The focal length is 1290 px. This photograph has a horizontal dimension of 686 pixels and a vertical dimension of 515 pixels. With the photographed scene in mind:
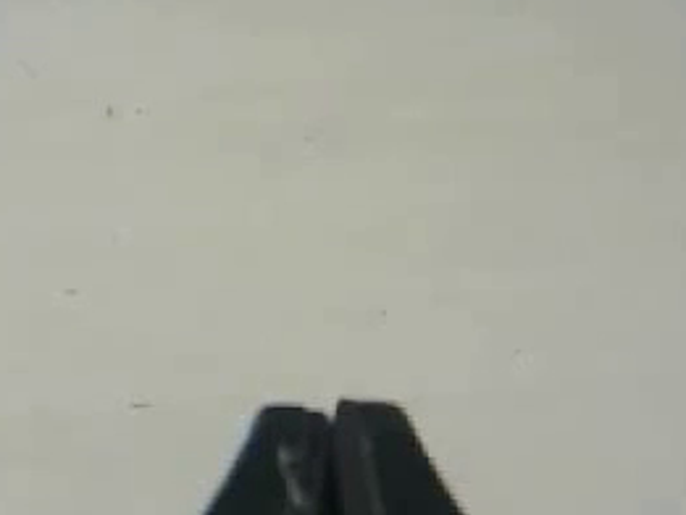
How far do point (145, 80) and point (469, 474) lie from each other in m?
0.255

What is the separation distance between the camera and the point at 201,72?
1.808 ft

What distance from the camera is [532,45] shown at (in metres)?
0.562

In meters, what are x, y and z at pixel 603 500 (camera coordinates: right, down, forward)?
(0.070, 0.065, 0.356)

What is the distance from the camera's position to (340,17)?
587 mm

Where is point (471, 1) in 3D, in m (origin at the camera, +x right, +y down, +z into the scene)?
(0.060, -0.120, 0.598)

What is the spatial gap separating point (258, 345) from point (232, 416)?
0.032 metres

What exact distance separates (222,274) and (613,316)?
5.11 inches

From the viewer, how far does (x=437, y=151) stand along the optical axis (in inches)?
19.50

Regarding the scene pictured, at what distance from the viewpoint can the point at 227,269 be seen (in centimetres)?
44.0

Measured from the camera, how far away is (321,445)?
107mm

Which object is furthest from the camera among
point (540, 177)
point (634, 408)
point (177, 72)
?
point (177, 72)

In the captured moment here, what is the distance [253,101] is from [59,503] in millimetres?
217

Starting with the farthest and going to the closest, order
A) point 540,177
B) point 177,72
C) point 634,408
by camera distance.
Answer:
point 177,72
point 540,177
point 634,408

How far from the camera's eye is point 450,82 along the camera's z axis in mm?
537

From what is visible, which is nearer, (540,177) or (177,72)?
(540,177)

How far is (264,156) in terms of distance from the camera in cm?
49.6

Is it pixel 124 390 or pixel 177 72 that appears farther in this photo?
pixel 177 72

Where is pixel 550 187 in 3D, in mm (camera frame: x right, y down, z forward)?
(76, -26, 474)

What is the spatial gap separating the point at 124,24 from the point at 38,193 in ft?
0.449

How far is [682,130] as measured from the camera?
19.76 inches

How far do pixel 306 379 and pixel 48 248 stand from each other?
4.56 inches
